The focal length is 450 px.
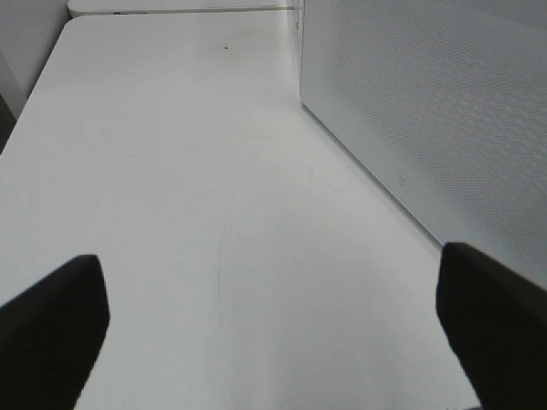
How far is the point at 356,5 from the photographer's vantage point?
38.2 cm

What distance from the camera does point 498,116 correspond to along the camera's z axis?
293 millimetres

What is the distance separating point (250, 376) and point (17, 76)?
48.3cm

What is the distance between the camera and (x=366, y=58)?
395 millimetres

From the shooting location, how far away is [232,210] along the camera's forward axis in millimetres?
451

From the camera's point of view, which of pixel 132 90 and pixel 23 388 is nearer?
pixel 23 388

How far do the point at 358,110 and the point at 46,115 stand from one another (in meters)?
0.378

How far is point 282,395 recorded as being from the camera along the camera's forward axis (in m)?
0.343

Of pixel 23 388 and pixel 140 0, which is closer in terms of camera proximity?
pixel 23 388

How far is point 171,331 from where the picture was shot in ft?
1.232

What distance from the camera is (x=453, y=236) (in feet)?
1.269

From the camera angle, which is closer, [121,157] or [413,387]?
[413,387]

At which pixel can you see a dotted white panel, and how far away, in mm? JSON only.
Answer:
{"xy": [439, 102], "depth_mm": 335}

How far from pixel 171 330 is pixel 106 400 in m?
0.066

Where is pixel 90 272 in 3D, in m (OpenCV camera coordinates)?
(-0.045, 0.017, 0.113)

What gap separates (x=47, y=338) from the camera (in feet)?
0.310

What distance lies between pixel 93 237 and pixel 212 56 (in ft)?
1.027

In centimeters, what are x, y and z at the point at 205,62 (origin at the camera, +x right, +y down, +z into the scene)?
(-9.3, -19.5, 61.0)
